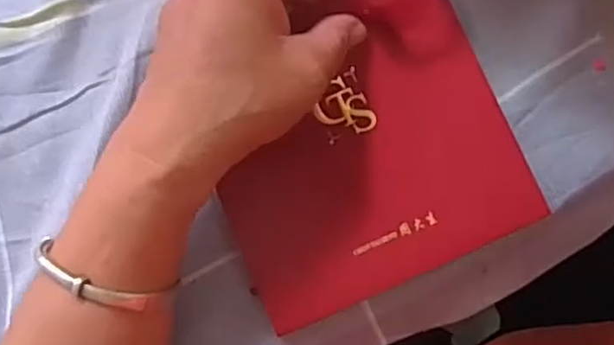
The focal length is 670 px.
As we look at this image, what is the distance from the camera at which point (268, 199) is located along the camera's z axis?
319 mm

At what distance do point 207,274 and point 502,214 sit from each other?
0.14 metres

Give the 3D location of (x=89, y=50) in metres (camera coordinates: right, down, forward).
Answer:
(-0.111, -0.062, 0.351)

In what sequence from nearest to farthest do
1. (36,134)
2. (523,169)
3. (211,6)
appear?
(211,6) < (523,169) < (36,134)

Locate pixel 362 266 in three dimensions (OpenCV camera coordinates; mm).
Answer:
(26, 44, 311)

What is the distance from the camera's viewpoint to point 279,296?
1.025 ft

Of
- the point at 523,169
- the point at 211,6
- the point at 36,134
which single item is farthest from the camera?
the point at 36,134

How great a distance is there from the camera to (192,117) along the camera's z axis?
0.26 m

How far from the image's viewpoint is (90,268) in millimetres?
265

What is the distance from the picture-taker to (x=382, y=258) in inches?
12.24

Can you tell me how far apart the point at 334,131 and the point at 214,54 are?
0.08 metres

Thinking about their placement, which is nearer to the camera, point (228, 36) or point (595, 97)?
point (228, 36)

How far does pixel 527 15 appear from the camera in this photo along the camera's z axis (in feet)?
1.07

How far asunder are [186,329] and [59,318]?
7.1 centimetres

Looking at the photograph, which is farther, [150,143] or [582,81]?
[582,81]

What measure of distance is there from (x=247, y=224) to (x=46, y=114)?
0.395 ft

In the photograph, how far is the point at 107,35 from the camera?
35.1 cm

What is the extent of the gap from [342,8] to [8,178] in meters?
0.19

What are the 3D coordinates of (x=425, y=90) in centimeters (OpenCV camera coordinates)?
(5.7, -3.9, 31.8)

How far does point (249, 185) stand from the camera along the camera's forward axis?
1.049 feet

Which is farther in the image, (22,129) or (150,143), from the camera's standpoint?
(22,129)

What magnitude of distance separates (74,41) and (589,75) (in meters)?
0.26

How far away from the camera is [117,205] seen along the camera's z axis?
0.26m
